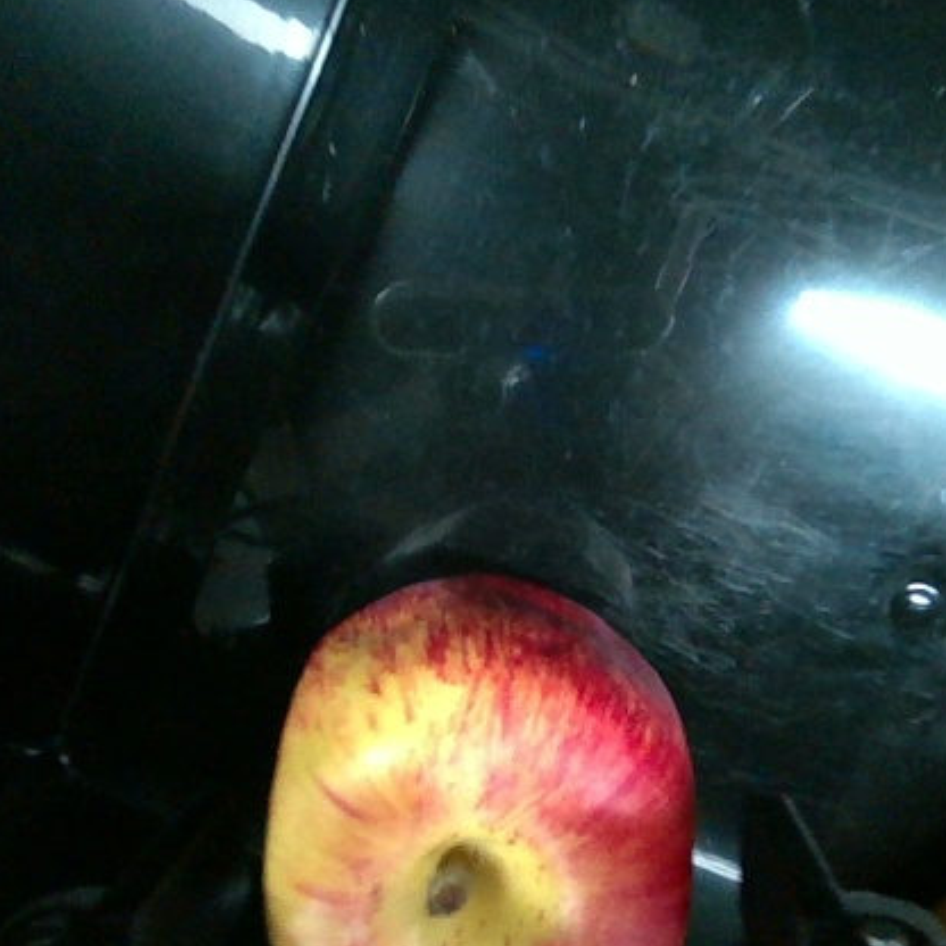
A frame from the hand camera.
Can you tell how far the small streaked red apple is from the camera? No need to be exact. 120 millimetres.
